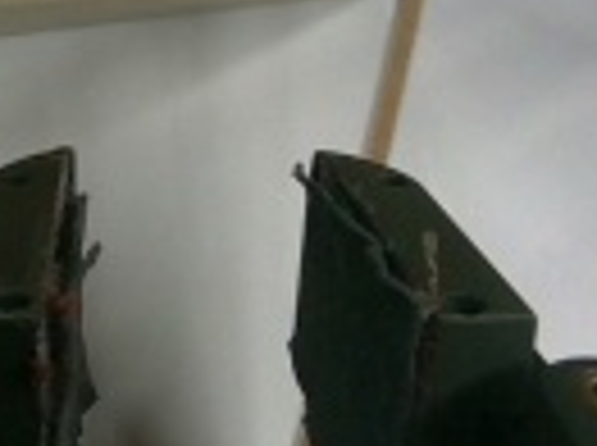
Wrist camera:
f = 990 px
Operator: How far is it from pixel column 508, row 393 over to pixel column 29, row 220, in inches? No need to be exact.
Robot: Around 2 in.
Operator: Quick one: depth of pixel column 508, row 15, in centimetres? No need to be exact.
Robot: Around 35 cm.
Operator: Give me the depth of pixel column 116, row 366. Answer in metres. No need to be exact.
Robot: Around 0.21 m.
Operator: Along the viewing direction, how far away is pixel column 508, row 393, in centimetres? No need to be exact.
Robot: Around 8 cm.
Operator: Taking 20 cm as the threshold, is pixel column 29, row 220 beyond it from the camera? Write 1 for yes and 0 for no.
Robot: 0
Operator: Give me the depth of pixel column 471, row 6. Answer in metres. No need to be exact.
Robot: Around 0.34 m.
